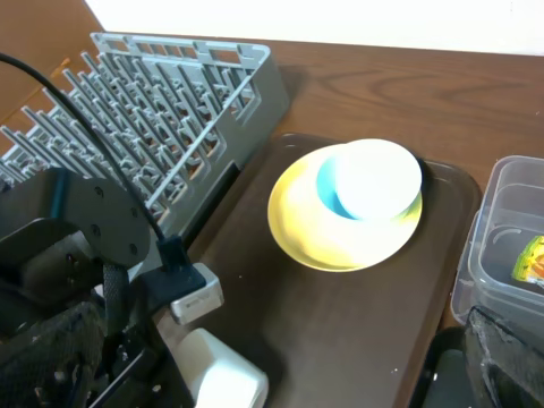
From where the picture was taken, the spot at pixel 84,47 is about 965 mm away.
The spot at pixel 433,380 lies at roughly 324 mm from the camera.
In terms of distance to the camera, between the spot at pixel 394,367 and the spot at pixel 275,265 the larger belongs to the spot at pixel 275,265.
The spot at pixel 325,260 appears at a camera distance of 424 mm.
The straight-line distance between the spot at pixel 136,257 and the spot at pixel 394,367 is 264 mm.
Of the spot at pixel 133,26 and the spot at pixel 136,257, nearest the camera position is the spot at pixel 136,257.
